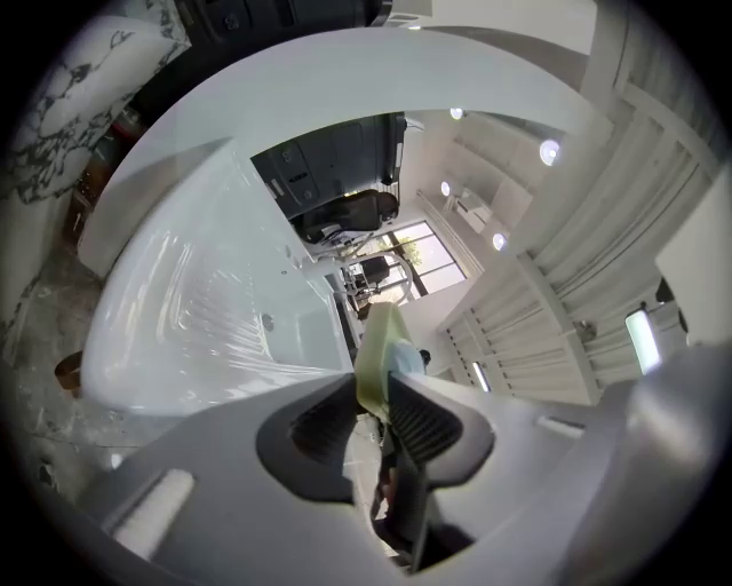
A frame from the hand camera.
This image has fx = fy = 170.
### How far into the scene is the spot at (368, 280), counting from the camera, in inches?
Close to 127.0 inches.

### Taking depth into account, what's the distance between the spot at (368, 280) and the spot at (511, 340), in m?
About 2.816 metres.

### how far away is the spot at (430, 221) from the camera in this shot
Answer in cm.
That's 651.3 centimetres.

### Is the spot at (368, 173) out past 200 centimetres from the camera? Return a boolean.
False

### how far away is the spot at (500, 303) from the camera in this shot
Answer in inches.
Estimated at 99.4 inches.

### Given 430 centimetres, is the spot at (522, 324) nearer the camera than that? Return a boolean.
True

